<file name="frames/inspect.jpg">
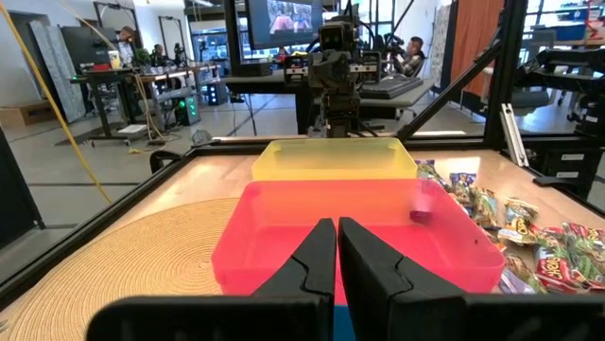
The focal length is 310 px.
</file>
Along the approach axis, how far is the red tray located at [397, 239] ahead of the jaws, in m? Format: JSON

{"answer_m": 0.251}

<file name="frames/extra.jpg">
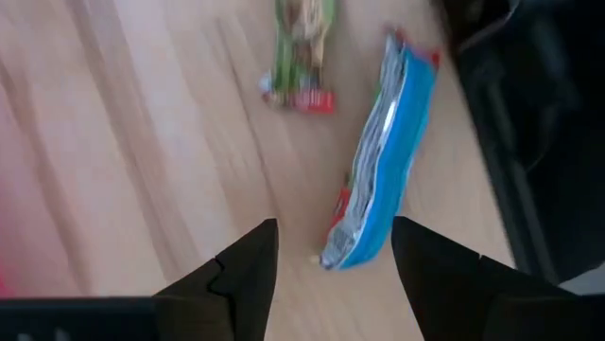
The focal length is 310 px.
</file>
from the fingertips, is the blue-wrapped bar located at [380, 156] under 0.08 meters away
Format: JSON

{"answer": true}

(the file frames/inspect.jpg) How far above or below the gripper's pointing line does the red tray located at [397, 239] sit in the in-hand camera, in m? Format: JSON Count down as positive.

{"down_m": 0.161}

